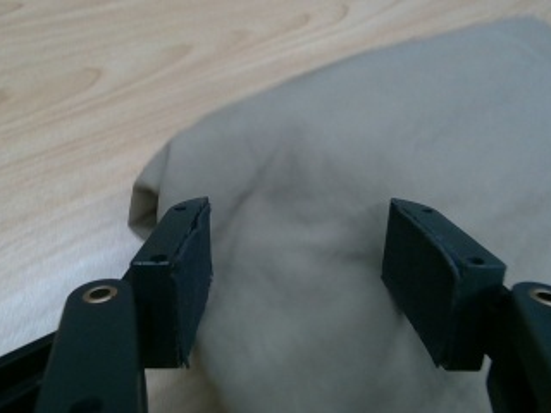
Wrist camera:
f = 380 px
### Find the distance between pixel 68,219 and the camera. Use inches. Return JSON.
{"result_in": 5.5}

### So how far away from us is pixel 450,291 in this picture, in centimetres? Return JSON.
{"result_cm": 7.2}

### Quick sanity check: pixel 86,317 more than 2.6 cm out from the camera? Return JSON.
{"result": true}

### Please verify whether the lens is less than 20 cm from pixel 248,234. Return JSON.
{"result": true}

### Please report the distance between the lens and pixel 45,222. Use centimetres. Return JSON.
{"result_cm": 13.7}

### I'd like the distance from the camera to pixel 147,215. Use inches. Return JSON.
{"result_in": 5.5}

